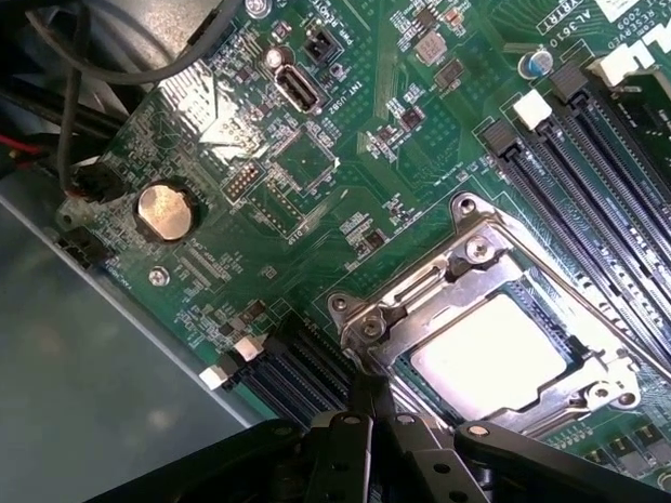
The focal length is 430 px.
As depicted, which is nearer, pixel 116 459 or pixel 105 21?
pixel 105 21

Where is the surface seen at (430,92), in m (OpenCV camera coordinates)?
(0.029, -0.048, 0.129)

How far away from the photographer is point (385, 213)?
5.67 inches

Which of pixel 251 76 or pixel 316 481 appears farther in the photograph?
pixel 251 76

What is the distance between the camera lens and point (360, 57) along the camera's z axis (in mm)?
128

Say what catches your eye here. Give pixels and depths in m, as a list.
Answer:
- round coin battery (165, 211): 0.150 m
- cpu (488, 359): 0.148 m
- motherboard (315, 167): 0.142 m

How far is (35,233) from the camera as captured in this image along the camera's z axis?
0.156 m

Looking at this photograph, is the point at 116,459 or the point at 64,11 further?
the point at 116,459

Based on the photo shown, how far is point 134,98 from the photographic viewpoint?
157mm

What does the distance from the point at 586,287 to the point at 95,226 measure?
7.02 inches

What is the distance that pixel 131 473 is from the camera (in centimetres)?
19.5

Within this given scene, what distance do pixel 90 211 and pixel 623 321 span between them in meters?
0.195

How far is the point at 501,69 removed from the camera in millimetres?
124

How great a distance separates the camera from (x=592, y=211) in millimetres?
128

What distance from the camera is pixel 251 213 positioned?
0.495 feet

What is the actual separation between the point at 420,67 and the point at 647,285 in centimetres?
10.1

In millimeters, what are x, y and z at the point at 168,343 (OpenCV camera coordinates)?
(-67, 37, 171)

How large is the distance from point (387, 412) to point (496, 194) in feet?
0.248
